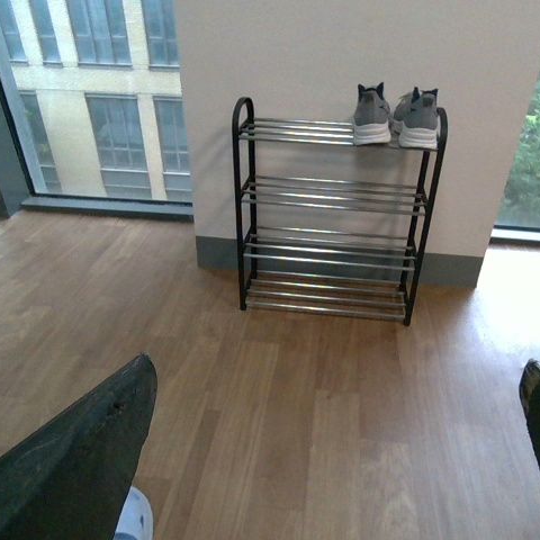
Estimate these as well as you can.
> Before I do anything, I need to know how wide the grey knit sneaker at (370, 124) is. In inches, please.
The real-world width of the grey knit sneaker at (370, 124) is close to 3.0 in.
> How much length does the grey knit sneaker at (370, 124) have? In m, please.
Tip to tip, the grey knit sneaker at (370, 124) measures about 0.118 m.
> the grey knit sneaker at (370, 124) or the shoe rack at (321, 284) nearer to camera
Between the shoe rack at (321, 284) and the grey knit sneaker at (370, 124), the nearer to the camera turns out to be the grey knit sneaker.
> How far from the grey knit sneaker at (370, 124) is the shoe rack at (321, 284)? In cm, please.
The distance from the shoe rack at (321, 284) to the grey knit sneaker at (370, 124) is 51.2 cm.
